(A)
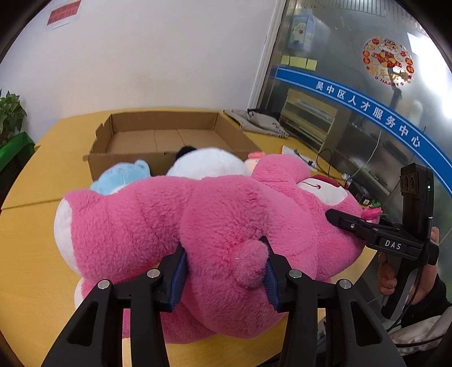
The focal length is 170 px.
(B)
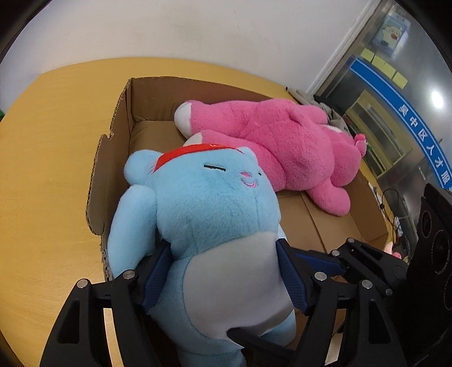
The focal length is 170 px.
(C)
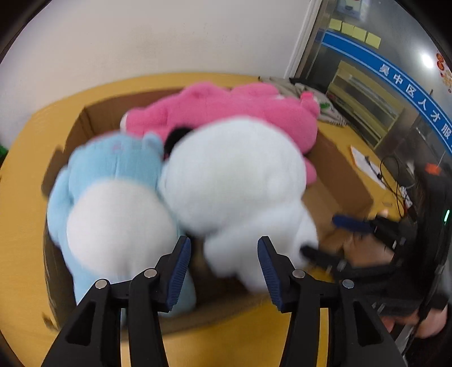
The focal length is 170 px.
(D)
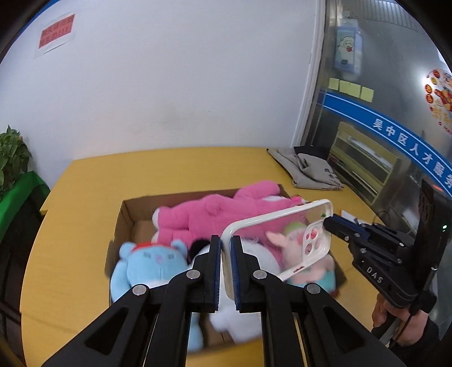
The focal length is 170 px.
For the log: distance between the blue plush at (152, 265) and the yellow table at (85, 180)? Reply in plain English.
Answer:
distance from the blue plush at (152, 265) to the yellow table at (85, 180) is roughly 57.8 cm
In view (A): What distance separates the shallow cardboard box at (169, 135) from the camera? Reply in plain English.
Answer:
The shallow cardboard box at (169, 135) has a depth from the camera of 61.5 cm.
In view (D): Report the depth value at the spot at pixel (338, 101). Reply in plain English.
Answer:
Relative to the camera, the spot at pixel (338, 101) sits at a depth of 74.4 cm.
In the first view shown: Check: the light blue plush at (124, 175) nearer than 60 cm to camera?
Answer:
yes
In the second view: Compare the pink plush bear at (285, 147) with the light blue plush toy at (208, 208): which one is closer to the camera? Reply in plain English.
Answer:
Weighing the pink plush bear at (285, 147) against the light blue plush toy at (208, 208) for camera distance, the nearer is the light blue plush toy.
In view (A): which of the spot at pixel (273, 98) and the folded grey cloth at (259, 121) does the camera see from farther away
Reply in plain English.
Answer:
Between the spot at pixel (273, 98) and the folded grey cloth at (259, 121), the one lying at greater depth is the spot at pixel (273, 98).
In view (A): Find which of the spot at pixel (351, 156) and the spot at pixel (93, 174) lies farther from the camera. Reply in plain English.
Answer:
Between the spot at pixel (93, 174) and the spot at pixel (351, 156), the one that lies farther from the camera is the spot at pixel (351, 156).
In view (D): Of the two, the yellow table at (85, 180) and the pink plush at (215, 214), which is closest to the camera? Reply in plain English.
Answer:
Of the two, the yellow table at (85, 180) and the pink plush at (215, 214), the one nearest the camera is the pink plush.
